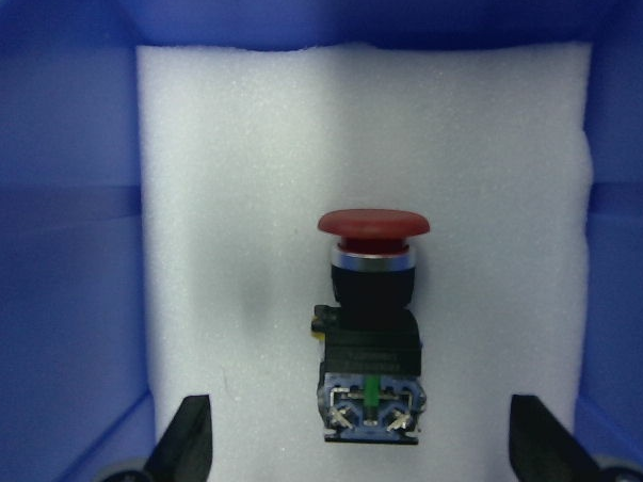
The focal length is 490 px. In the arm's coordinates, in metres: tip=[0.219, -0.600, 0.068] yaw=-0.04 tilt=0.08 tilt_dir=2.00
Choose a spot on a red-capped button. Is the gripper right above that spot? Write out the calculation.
Red-capped button: pixel (368, 230)
Where the gripper would land: (364, 396)
Error right in the picture ~ 0.002 m
Error up in the picture ~ 0.056 m
Picture right, in the arm's axes = (cos(yaw), sin(yaw)) = (cos(-0.04), sin(-0.04)) = (0.999, -0.040)
Picture up, in the arm's axes = (-sin(yaw), cos(yaw)) = (0.040, 0.999)
Move = error right * picture right + error up * picture up = 0.002 * (0.999, -0.040) + 0.056 * (0.040, 0.999) = (0.004, 0.056) m
New position = tip + move = (0.219, -0.600) + (0.004, 0.056) = (0.223, -0.544) m
Distance to move = sqrt(0.004**2 + 0.056**2) = 0.056 m
Lined up (within 0.02 m)? 0.056 >= 0.02, so no
